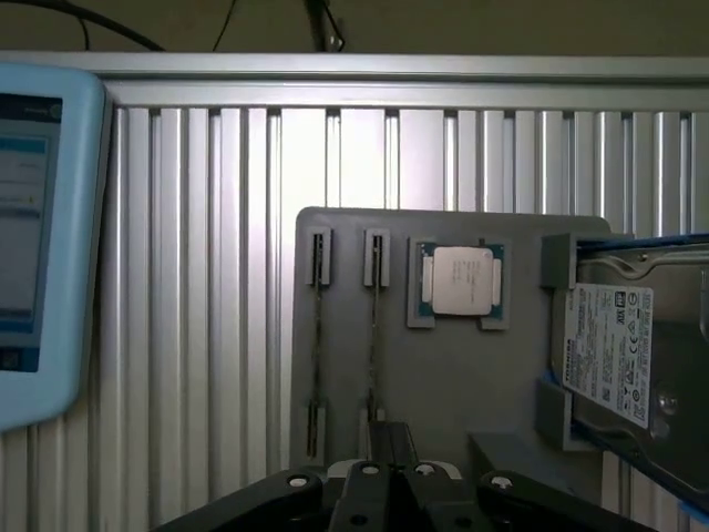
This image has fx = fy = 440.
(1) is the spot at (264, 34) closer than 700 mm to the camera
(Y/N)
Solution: N
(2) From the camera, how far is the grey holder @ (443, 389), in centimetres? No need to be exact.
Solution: 29 cm
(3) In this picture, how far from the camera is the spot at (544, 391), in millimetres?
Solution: 274 mm
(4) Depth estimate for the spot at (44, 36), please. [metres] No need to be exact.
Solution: 1.15 m
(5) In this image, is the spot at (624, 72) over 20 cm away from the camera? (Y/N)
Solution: Y
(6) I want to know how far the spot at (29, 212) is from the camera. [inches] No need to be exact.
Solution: 10 in
